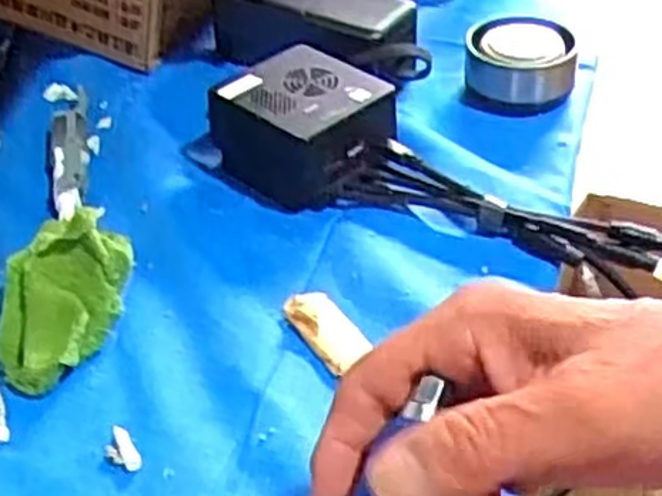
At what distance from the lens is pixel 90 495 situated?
37.8 cm

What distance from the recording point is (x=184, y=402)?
1.353 ft

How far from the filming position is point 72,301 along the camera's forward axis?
43.4cm

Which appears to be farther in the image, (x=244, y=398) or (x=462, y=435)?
(x=244, y=398)

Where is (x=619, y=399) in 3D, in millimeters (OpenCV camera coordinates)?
(75, 40, 249)

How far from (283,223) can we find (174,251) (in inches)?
2.33

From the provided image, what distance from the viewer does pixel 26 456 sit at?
395mm

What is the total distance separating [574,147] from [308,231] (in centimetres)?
16.5

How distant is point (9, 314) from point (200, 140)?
0.167 metres

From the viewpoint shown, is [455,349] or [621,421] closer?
[621,421]

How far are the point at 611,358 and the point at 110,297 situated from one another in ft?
0.825

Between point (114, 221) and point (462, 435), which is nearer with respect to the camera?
point (462, 435)

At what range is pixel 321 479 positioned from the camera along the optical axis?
286 millimetres

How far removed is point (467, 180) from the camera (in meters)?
0.507

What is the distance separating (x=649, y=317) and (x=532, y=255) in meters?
0.208

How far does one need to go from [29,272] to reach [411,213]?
0.630 feet

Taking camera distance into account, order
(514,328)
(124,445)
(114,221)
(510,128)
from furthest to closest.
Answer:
(510,128), (114,221), (124,445), (514,328)

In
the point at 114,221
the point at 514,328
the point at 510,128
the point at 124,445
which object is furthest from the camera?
the point at 510,128

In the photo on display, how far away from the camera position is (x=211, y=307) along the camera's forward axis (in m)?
0.456

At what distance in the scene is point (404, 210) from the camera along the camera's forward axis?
19.86 inches

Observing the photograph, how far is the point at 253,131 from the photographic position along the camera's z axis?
1.670ft

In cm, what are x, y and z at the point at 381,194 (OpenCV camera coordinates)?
(2.7, -2.8, 51.0)

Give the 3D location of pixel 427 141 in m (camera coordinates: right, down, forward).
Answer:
(0.054, -0.060, 0.544)
